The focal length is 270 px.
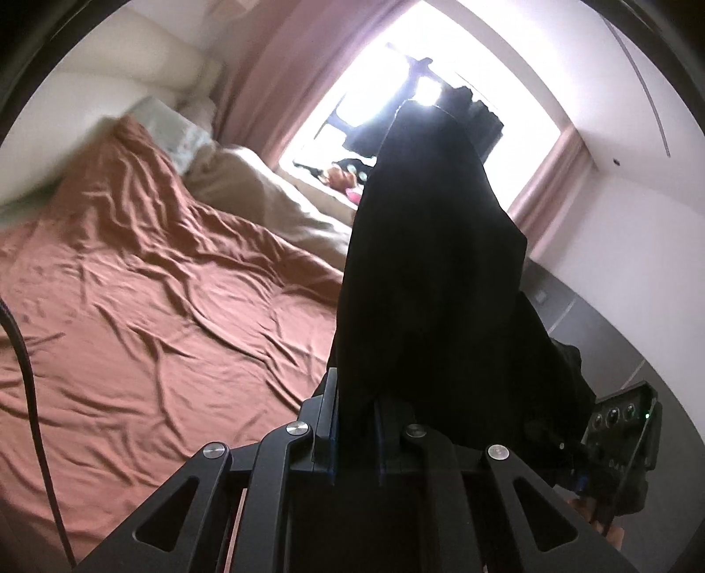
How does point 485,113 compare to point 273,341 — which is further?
point 485,113

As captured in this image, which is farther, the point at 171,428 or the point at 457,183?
the point at 171,428

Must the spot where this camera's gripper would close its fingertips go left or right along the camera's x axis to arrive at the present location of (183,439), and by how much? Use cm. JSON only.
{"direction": "left", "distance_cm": 24.4}

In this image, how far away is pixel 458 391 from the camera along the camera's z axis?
0.12m

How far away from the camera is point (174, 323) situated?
1.526 feet

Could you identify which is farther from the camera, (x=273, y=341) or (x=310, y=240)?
(x=310, y=240)

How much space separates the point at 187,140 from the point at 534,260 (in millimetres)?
2439

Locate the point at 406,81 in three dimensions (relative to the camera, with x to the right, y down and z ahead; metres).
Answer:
(0.402, -1.706, 1.513)

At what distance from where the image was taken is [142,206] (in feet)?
1.82

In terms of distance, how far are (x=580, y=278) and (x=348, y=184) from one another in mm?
1863

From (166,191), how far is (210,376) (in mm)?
613

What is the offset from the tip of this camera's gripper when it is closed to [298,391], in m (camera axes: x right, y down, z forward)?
(-0.111, 0.140, 0.401)

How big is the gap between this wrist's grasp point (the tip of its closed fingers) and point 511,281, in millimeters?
103

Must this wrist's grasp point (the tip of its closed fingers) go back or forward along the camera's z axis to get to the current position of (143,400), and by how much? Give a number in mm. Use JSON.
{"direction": "forward", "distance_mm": 172}

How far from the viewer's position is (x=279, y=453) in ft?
0.23

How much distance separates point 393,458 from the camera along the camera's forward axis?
7.1 centimetres

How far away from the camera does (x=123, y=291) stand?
0.42 m

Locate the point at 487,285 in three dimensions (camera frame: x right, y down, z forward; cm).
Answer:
(6.8, -1.0, 12.7)

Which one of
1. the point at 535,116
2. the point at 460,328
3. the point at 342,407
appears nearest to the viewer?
the point at 342,407

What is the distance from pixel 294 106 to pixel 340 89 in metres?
0.47

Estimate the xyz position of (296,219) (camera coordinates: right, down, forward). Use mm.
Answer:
(-245, -372, 1113)

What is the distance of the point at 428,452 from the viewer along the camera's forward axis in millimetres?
68

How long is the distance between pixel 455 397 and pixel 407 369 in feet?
0.10

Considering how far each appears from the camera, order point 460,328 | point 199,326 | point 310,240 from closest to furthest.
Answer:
point 460,328 → point 199,326 → point 310,240

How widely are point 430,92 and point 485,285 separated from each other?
2.29 m

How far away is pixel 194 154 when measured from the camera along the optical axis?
0.83 m

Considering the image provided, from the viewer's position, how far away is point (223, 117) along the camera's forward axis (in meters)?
1.16
